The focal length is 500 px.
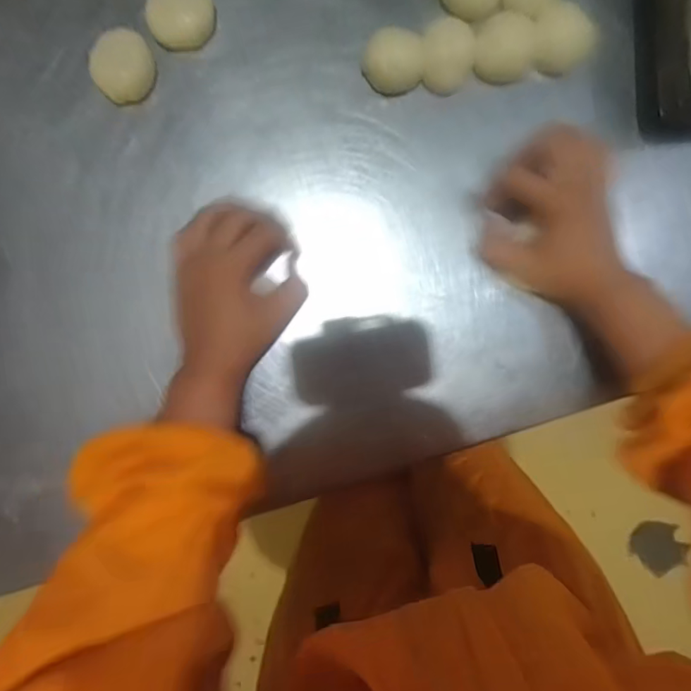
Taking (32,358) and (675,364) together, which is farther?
(32,358)

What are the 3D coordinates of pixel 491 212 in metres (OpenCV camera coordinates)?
(0.116, -0.105, 0.397)

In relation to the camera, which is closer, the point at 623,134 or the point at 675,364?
the point at 675,364

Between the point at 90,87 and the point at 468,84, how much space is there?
0.980 feet

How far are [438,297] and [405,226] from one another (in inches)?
2.52

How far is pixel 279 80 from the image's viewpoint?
16.11 inches

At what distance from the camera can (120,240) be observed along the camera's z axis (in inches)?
16.11

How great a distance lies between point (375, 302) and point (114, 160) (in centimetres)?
23.9

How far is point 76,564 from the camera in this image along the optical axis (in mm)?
285

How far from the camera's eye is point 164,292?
41.2cm

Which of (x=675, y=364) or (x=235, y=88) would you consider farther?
(x=235, y=88)

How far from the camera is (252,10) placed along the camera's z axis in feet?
1.311

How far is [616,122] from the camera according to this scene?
1.360 ft

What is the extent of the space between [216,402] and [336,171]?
0.681 ft

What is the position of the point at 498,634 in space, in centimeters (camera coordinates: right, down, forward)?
(5.9, 11.3, 19.5)

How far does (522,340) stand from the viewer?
1.354ft

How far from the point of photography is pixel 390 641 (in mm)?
215

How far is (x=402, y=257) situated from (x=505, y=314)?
9.7cm

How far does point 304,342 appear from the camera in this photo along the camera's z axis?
1.351 feet

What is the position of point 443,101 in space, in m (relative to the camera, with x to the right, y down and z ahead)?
(0.080, -0.199, 0.409)

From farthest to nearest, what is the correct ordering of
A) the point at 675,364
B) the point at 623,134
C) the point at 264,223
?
the point at 623,134 > the point at 264,223 > the point at 675,364

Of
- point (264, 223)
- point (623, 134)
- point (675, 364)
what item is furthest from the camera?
point (623, 134)

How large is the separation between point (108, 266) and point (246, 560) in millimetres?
1177
